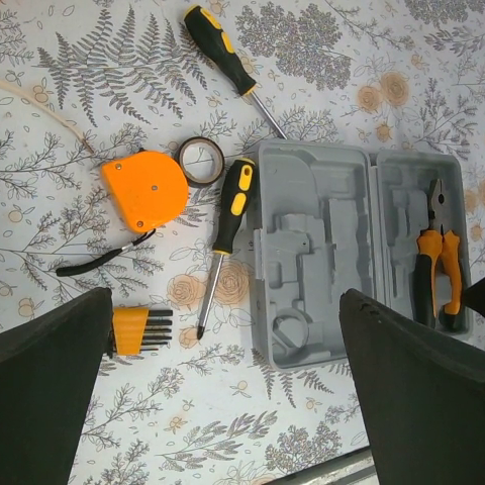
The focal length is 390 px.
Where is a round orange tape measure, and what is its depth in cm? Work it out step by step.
Pixel: (147, 182)
Endpoints: (133, 155), (166, 221)
Size in the image = sqrt((166 - 133)^2 + (221 - 155)^2) = 74 px
True size: about 5.6 cm
Depth = focal length * true size / size in the image = 390 * 5.6 / 74 = 29.5 cm
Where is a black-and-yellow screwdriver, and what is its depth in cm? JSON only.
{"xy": [205, 29], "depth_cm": 32.6}
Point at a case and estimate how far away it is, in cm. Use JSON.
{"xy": [337, 214], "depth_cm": 37.1}
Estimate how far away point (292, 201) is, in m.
0.367
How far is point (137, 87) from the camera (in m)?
0.325
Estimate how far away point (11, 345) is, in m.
0.089
